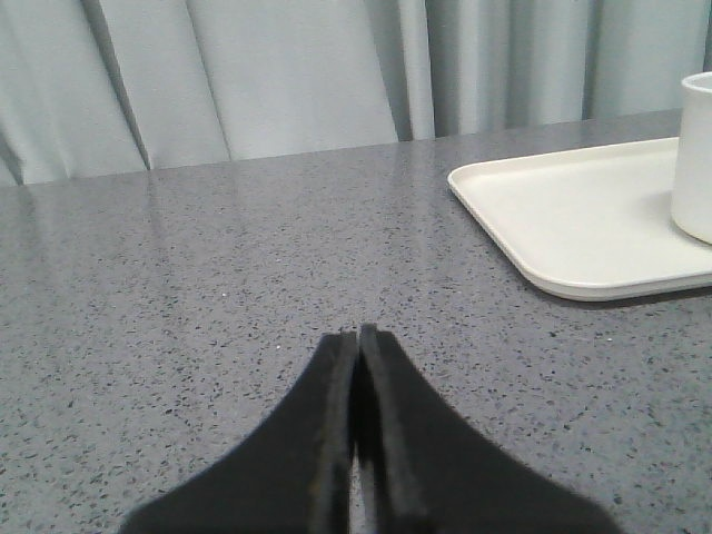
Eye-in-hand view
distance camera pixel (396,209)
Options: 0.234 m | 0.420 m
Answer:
0.420 m
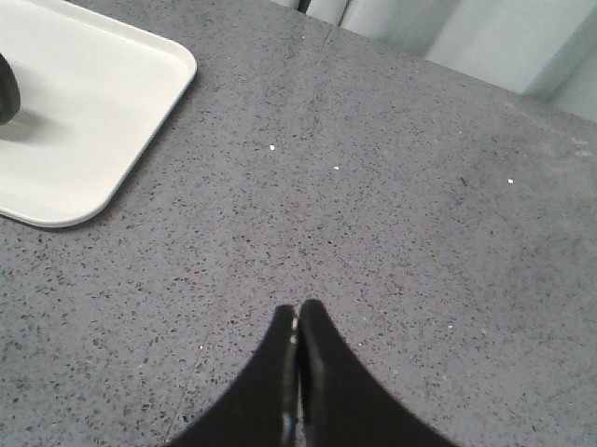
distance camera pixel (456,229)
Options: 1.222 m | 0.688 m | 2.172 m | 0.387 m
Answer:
0.387 m
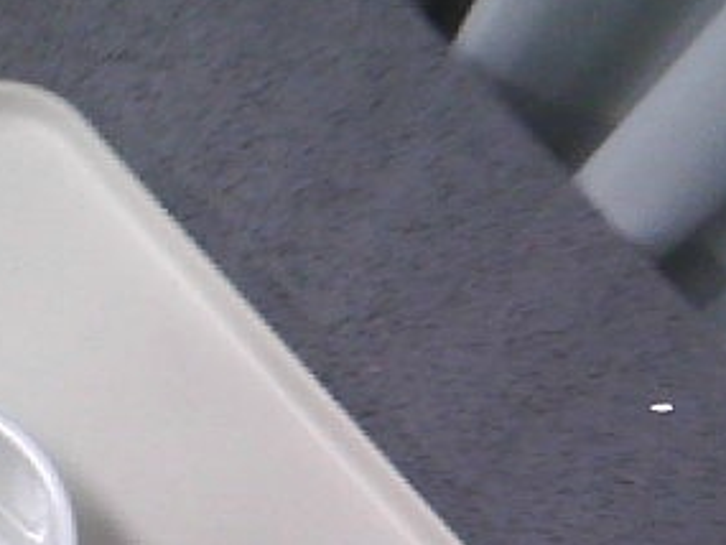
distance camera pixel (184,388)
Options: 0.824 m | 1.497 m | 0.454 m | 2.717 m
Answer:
0.454 m
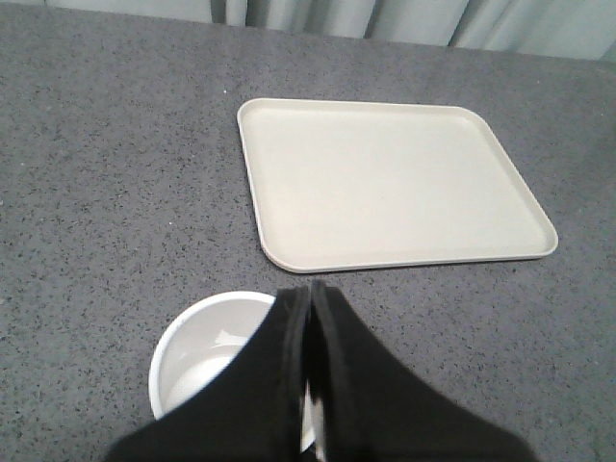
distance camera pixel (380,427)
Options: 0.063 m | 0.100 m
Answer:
0.063 m
